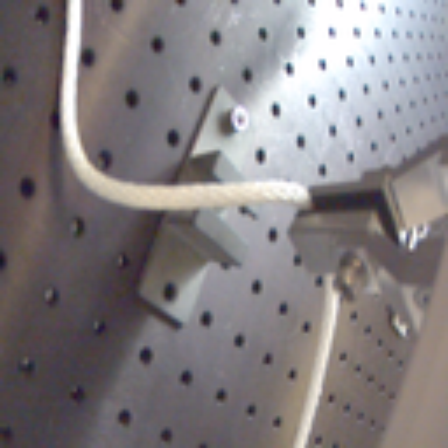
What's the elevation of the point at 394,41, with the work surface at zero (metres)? About 0.000 m
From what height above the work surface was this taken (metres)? About 0.153 m
